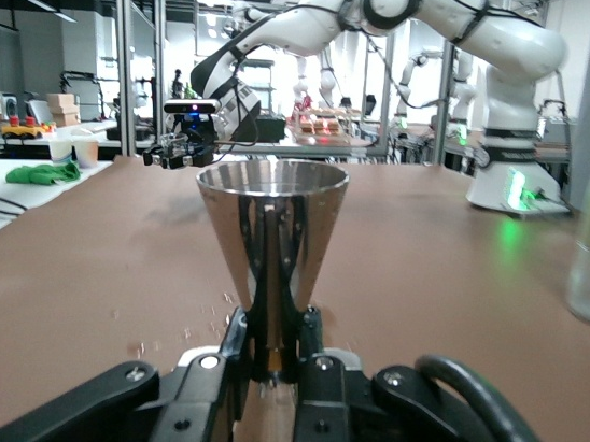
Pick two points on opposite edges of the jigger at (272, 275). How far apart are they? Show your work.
Actual size ~ 7.5 cm
Endpoints: (272, 161), (272, 378)
Apparent size = 378 - 161 = 217 px
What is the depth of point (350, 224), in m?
0.805
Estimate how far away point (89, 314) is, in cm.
43.5
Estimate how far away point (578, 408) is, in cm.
33.0
